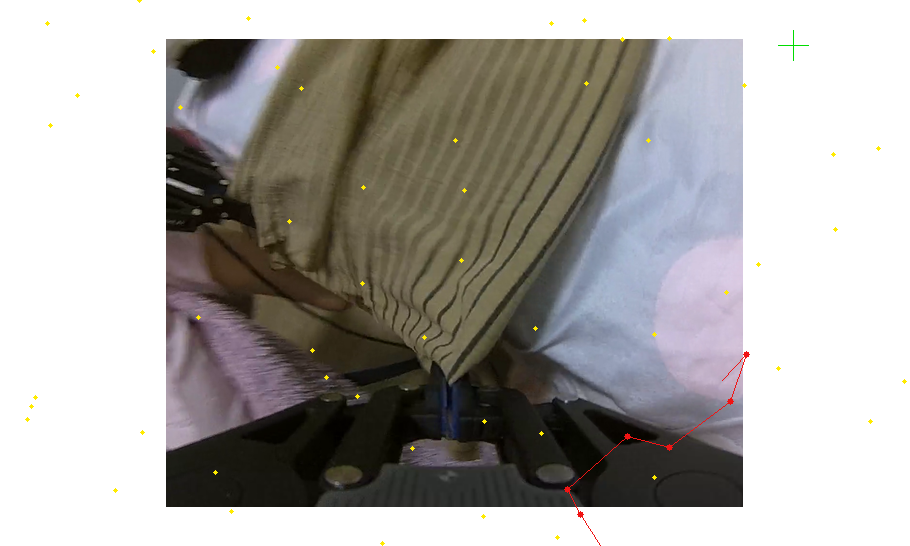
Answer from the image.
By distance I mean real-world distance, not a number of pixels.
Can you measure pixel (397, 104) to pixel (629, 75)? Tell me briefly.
Around 5.3 in, point to point.
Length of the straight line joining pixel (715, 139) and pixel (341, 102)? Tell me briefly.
They're about 8.6 in apart.
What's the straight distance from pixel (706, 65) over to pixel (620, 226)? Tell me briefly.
It comes to 4.2 in.
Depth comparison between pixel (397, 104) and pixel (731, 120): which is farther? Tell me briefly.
Pixel (397, 104) is farther.
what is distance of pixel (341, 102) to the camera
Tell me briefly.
8.3 in or so.
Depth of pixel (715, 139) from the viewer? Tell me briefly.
Estimated at 4.9 in.
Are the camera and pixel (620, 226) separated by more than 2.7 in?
yes
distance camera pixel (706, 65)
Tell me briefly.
Around 5.1 in.
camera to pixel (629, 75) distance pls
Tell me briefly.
Pixel (629, 75) sits about 5.2 in away.
